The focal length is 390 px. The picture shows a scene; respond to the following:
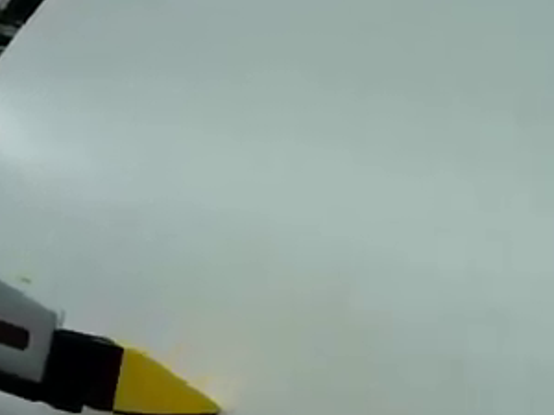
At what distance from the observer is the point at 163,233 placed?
0.615ft

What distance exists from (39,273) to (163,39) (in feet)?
0.659

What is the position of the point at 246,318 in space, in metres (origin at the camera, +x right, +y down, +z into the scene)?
(-0.012, 0.044, 0.150)

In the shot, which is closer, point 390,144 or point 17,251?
point 390,144

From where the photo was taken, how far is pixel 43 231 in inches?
9.27

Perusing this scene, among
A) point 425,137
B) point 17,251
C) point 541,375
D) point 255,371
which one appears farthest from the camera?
point 17,251

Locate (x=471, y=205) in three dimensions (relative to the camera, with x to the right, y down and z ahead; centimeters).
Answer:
(7.5, -0.4, 13.8)

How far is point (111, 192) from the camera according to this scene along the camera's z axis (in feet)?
0.721

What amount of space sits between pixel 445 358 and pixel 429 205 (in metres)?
0.058

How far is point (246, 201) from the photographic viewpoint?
17.7cm

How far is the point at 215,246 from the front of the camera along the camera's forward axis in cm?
17.2

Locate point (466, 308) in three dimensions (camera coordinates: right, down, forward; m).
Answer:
(0.067, 0.032, 0.122)

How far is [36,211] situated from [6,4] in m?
2.005

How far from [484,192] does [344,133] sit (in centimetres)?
6.7

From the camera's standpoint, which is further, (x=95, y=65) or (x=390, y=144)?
(x=95, y=65)

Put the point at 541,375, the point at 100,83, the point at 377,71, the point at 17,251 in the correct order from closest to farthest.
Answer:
1. the point at 541,375
2. the point at 377,71
3. the point at 17,251
4. the point at 100,83

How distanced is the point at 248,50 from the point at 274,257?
14.2 centimetres

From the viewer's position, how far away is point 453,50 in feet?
0.578

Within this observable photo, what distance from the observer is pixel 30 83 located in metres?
0.391

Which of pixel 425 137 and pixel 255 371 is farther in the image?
pixel 425 137

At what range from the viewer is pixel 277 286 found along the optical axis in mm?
151

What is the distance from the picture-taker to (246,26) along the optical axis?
0.809 feet

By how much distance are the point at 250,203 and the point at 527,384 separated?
0.134m
